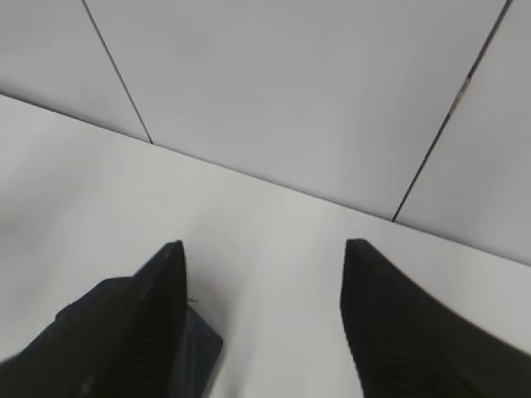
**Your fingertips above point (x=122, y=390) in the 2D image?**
yes

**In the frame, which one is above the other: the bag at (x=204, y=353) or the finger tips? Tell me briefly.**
In the frame, the finger tips are above the bag at (x=204, y=353).

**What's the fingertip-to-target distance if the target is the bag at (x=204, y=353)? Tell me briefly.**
roughly 40.9 cm

